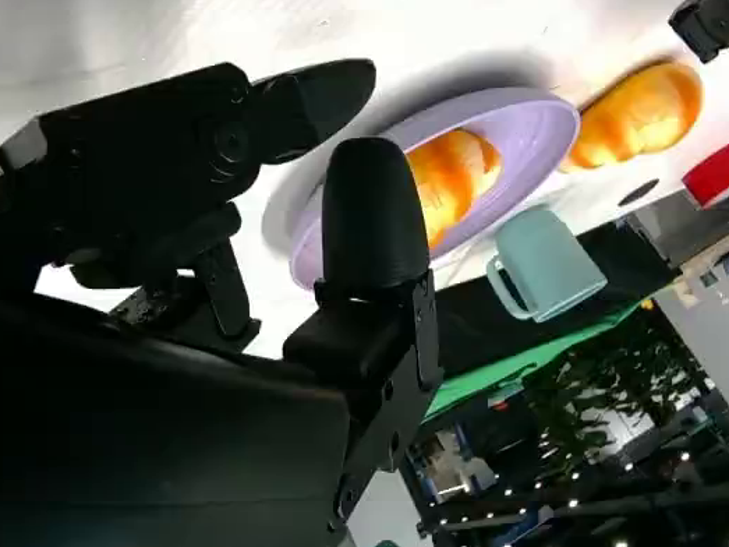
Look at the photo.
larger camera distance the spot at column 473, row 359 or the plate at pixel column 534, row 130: The spot at column 473, row 359.
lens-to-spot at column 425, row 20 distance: 220 millimeters.
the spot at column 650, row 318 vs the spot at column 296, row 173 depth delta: 3635 millimeters.
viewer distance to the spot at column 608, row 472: 4080 millimeters.
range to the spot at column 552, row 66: 304 millimeters.
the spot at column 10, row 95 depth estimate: 162 millimeters.
